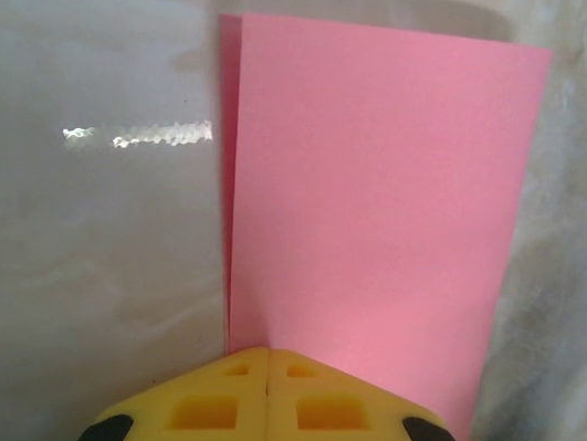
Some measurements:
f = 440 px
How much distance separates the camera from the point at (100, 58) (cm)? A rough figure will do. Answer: 6 cm
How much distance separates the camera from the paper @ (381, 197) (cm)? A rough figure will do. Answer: 10 cm
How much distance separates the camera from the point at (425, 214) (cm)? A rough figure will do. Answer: 11 cm
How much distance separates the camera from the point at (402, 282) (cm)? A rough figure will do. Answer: 11 cm
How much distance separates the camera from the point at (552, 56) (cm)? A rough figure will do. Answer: 14 cm
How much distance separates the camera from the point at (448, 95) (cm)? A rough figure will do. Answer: 11 cm
